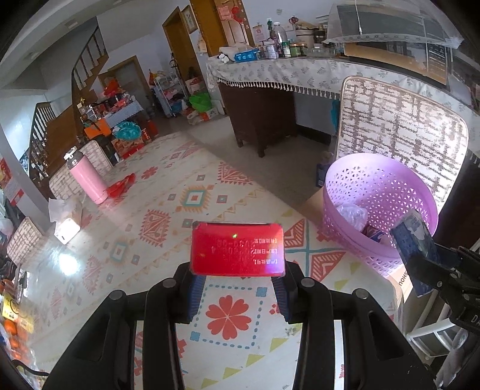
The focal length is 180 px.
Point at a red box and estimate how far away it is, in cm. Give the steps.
Position in the image: (224, 249)
Opposite edges: (191, 248), (283, 250)
Size in pixels = √((283 − 191)² + (250 − 248)²) = 92 px
Real size ≈ 3.8 cm
Depth = focal length × real size ÷ size in pixels = 180 × 3.8 ÷ 92 = 7.4 cm
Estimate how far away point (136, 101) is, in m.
2.275
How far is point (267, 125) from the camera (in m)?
1.553
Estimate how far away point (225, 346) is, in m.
0.156
